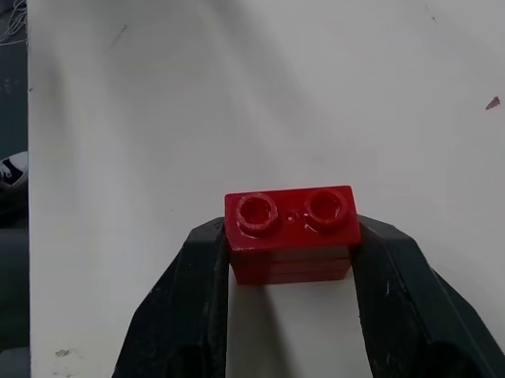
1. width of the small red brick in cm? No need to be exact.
Roughly 3 centimetres.
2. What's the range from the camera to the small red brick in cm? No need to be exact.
Roughly 9 centimetres.
